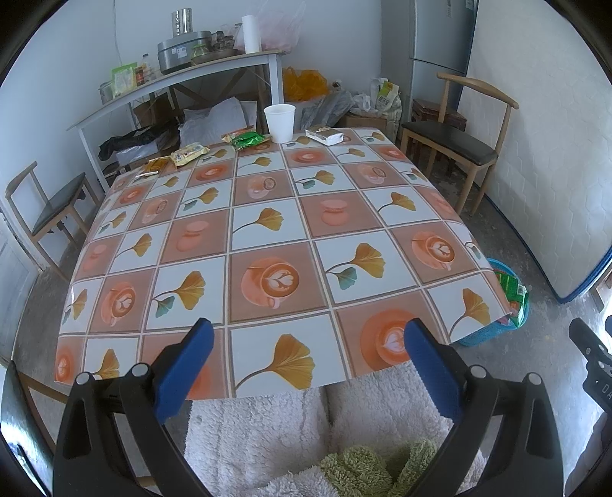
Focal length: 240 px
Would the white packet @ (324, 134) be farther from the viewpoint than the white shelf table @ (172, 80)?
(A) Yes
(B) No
(B) No
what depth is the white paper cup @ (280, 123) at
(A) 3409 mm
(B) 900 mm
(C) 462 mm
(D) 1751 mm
(C) 462 mm
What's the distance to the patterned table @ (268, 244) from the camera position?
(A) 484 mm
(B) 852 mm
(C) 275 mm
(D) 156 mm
(C) 275 mm
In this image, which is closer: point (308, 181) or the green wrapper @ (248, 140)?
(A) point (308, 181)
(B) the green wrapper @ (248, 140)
(A) point (308, 181)
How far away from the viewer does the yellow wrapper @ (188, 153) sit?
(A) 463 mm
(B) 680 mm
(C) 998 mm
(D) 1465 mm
(A) 463 mm
